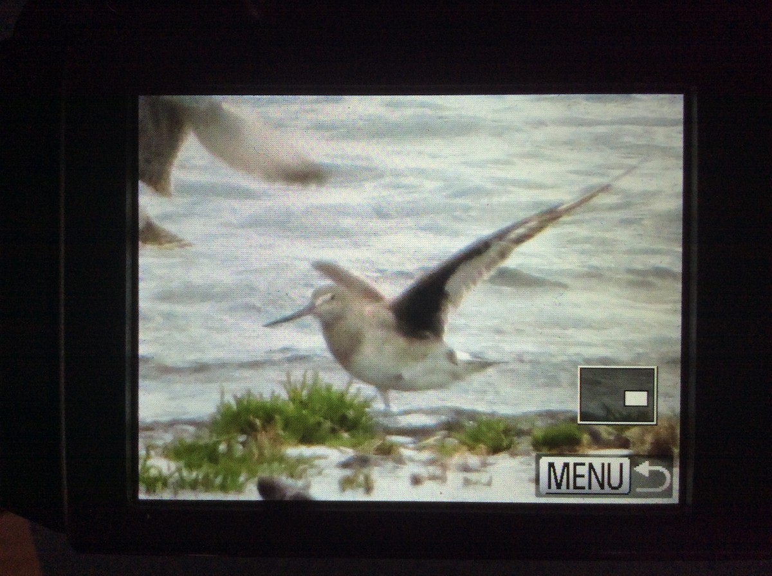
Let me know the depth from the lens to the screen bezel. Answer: 112 mm
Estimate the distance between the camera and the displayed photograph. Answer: 111 mm
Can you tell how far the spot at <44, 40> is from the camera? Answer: 111 mm
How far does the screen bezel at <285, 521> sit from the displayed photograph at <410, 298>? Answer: 27 mm
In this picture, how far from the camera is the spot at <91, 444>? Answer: 111 mm
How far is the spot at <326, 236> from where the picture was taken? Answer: 110 mm
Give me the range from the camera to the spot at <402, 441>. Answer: 112 mm
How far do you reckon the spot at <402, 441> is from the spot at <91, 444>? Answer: 33 mm
